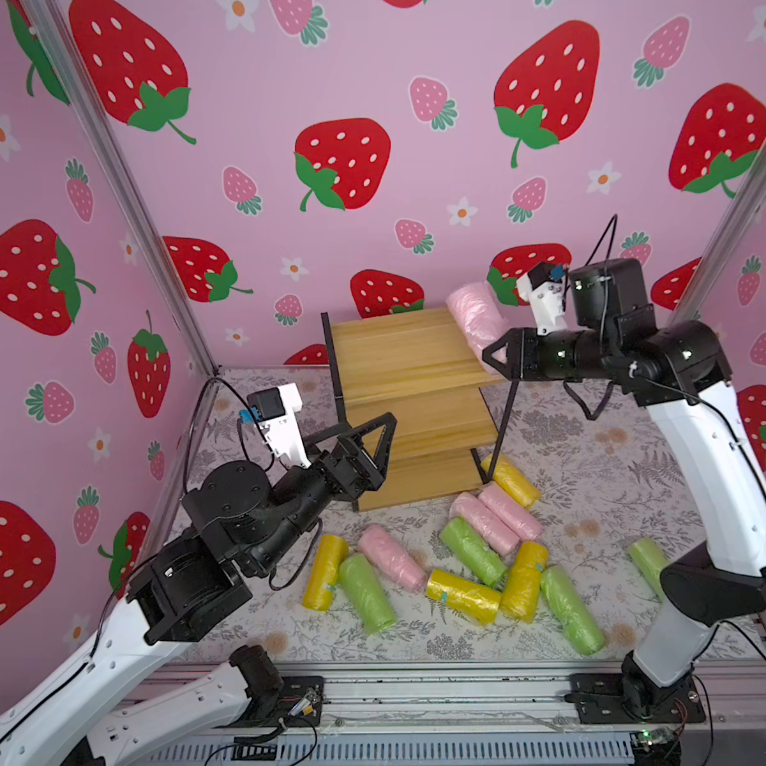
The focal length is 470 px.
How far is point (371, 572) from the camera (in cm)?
87.3
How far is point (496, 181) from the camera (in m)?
0.91
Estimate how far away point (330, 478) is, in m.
0.48
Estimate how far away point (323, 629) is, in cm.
82.9
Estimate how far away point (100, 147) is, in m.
0.81
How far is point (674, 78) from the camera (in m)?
0.77
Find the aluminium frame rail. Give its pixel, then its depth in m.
(375, 714), 0.746 m
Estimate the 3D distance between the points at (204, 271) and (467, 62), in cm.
67.6
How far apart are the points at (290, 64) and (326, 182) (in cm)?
19.5
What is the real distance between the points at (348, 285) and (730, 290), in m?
0.83
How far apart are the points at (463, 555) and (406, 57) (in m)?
0.86
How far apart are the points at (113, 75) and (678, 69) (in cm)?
92.8
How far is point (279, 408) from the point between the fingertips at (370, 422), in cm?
12.2
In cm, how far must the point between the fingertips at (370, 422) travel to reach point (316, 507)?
12.8
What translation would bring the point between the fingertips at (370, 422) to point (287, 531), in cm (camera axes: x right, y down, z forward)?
-7.4, 10.5, -10.3
